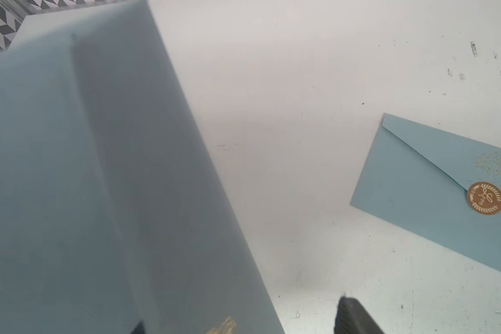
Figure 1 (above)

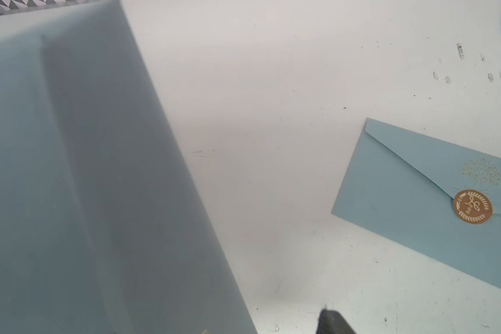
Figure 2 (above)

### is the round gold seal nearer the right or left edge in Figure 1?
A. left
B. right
B

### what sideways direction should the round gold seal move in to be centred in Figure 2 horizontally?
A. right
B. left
B

